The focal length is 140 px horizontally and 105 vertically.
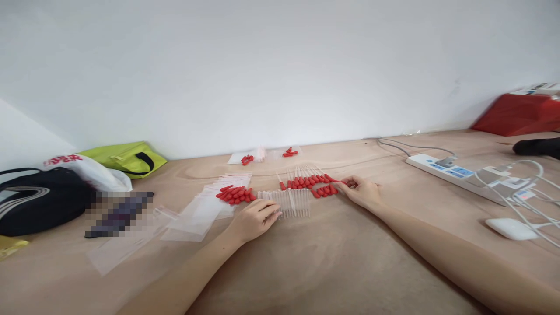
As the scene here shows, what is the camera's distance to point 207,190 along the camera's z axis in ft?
1.39

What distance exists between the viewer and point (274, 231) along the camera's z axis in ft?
0.96

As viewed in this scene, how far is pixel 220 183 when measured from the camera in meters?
0.45

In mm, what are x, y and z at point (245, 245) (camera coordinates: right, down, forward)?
(-79, 229, 269)

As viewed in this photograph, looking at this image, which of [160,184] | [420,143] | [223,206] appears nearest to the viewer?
[223,206]

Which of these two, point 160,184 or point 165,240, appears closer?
point 165,240

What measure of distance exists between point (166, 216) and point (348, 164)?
0.57 meters

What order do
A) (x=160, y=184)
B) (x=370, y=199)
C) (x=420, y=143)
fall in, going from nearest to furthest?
(x=370, y=199) → (x=160, y=184) → (x=420, y=143)

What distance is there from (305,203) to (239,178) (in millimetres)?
246

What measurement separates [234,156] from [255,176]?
0.20 meters

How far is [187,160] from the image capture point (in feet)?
2.06

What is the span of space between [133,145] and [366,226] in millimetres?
815

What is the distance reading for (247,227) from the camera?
0.26m

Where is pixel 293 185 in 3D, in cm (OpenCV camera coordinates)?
(2.1, 10.8, 40.3)

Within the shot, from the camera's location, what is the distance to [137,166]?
532 millimetres

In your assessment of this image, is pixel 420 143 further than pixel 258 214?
Yes

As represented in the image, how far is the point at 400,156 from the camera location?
0.52 meters

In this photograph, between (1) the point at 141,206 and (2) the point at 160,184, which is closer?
(1) the point at 141,206

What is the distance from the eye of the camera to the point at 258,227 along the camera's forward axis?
0.26 meters

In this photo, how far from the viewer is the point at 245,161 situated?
563mm

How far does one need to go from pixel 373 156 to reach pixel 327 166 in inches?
7.91

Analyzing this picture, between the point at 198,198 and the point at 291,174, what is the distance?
29.1 centimetres

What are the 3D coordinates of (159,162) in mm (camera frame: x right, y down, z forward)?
(-555, 30, 602)
